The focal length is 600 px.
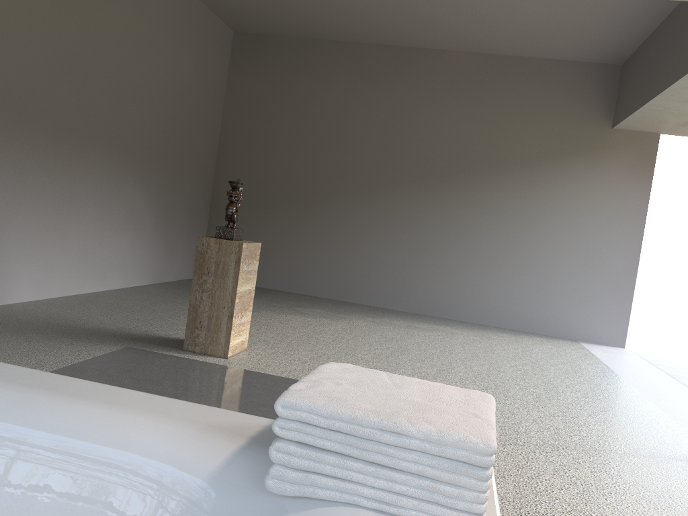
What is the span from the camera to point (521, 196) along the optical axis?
6590mm

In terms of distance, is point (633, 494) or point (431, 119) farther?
point (431, 119)

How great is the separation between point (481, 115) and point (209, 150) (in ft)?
10.4

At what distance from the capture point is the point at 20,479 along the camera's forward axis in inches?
39.2

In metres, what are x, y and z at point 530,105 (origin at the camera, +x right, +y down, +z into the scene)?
(2.05, -1.62, 6.55)

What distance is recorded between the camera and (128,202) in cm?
549

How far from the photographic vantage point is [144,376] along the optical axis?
2962mm

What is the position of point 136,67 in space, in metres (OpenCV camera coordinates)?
(-1.84, -1.64, 5.28)

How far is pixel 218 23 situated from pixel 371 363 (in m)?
4.63

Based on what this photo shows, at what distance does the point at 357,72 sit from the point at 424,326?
3051mm

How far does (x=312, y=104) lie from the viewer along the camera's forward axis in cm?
701

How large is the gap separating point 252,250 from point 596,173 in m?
4.38

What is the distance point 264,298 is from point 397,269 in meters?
1.60

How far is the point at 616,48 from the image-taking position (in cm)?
591

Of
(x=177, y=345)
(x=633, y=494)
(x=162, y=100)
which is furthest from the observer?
(x=162, y=100)

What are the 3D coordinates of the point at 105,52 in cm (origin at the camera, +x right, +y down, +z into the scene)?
(-193, -161, 483)

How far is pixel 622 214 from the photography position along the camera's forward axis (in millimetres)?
6395

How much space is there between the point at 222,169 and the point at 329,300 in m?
2.07

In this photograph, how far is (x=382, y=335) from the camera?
5.08 meters

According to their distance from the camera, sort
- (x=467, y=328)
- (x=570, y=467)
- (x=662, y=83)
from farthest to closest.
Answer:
1. (x=467, y=328)
2. (x=662, y=83)
3. (x=570, y=467)

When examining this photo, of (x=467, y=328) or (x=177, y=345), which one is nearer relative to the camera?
(x=177, y=345)

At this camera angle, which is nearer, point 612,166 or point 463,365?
point 463,365

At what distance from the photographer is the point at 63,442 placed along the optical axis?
3.30ft
